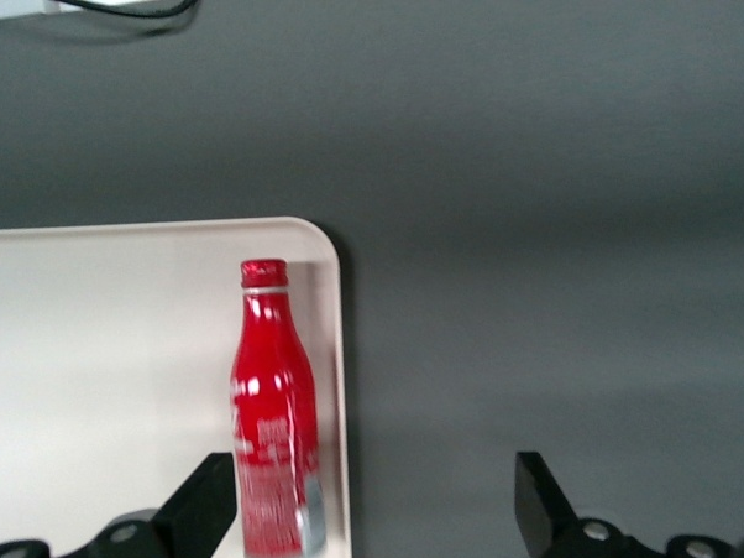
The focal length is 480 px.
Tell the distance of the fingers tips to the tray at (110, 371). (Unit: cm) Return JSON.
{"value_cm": 27.1}

